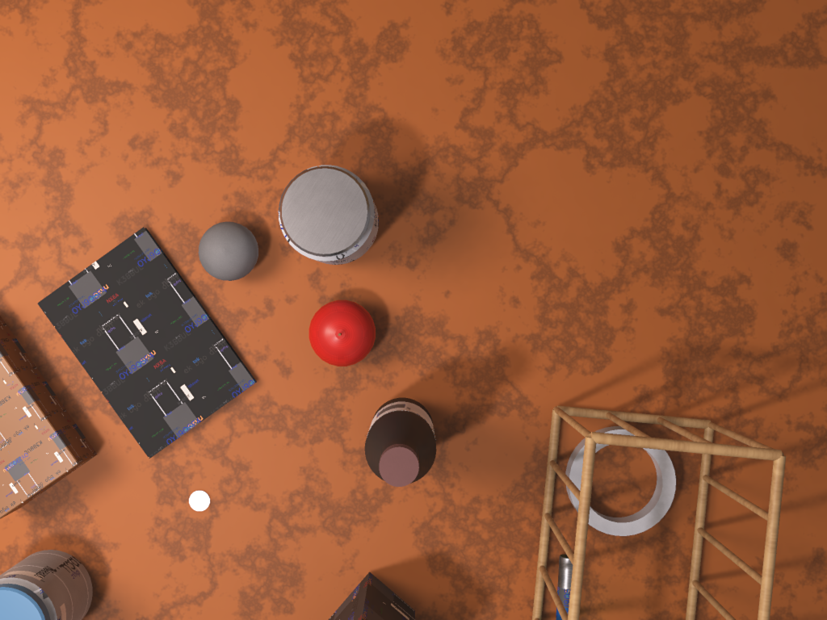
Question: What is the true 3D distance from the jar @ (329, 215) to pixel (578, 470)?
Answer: 34.2 centimeters

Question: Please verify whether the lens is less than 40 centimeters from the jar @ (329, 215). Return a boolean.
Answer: false

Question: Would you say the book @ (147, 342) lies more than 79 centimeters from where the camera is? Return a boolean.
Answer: true

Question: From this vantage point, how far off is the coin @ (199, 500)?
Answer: 103.2 centimeters

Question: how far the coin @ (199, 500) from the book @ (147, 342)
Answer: 16.1 centimeters

